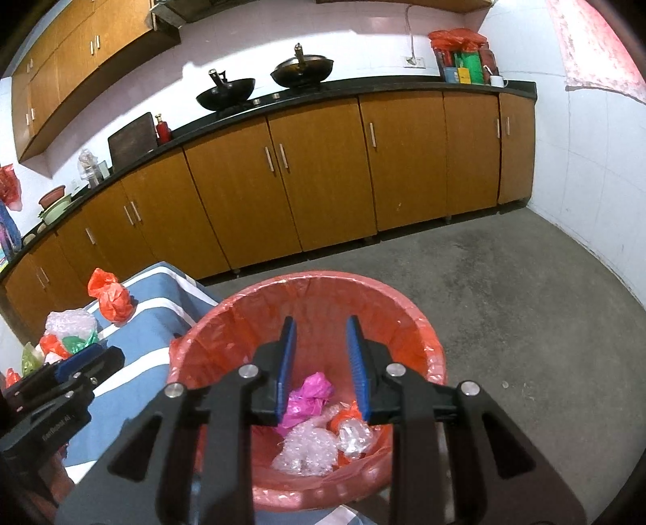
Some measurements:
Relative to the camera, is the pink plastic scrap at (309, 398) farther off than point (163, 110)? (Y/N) N.
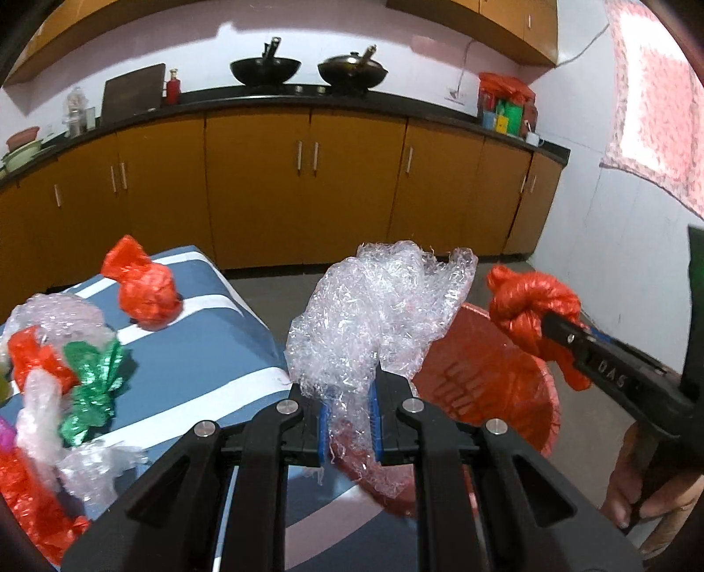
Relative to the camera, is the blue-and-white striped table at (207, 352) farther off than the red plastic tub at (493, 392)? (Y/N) N.
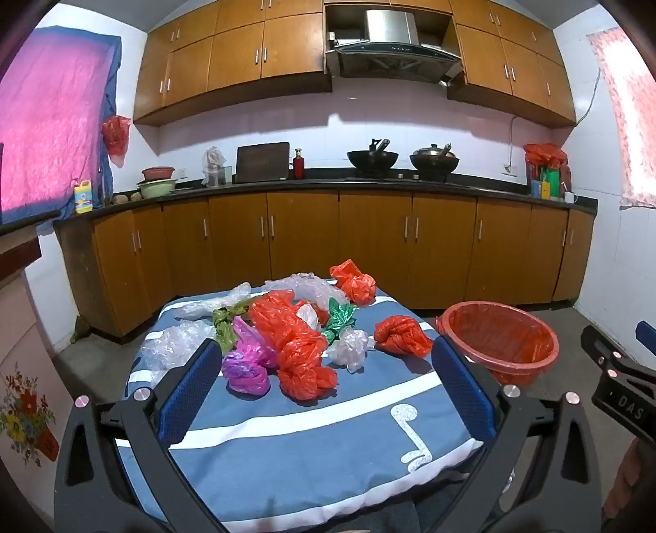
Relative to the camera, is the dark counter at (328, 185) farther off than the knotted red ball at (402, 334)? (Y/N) Y.
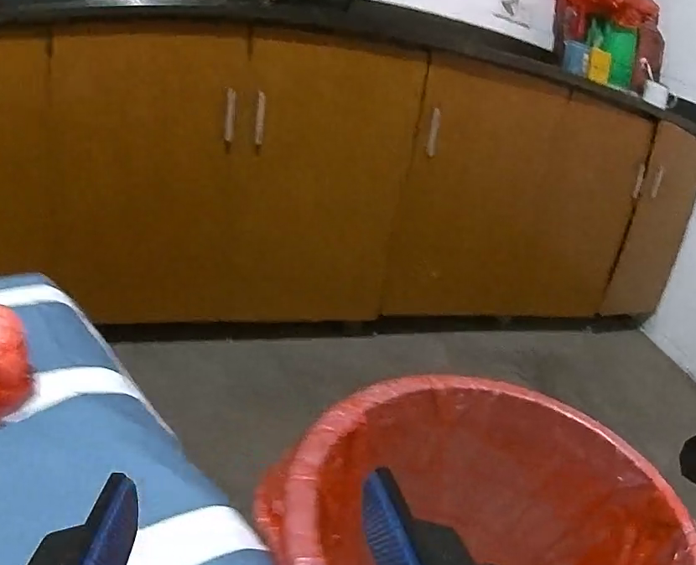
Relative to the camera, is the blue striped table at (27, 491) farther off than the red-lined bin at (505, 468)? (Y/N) N.
